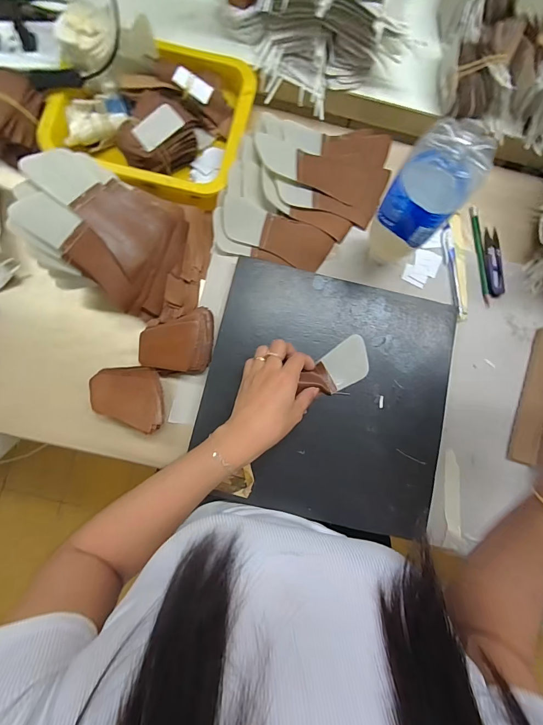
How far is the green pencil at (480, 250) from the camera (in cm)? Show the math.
Edges: (472, 207), (488, 305)
True span across the line of sight ≈ 14.0 cm
Span in pixels = sqrt((488 - 472)^2 + (305 - 207)^2) = 99 px
Focal length ≈ 340 px
Distance = focal length * true span / span in pixels = 340 * 14.0 / 99 = 48.1 cm
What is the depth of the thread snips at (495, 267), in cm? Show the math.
Edges: (486, 227), (494, 298)
True span across the line of sight ≈ 10.1 cm
Span in pixels = sqrt((494 - 486)^2 + (298 - 227)^2) = 71 px
Distance = focal length * true span / span in pixels = 340 * 10.1 / 71 = 48.4 cm
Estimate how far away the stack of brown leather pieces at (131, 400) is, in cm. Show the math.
Edges: (89, 400), (163, 400)
True span across the line of sight ≈ 9.3 cm
Span in pixels = 163 - 89 = 74 px
Distance = focal length * true span / span in pixels = 340 * 9.3 / 74 = 42.7 cm
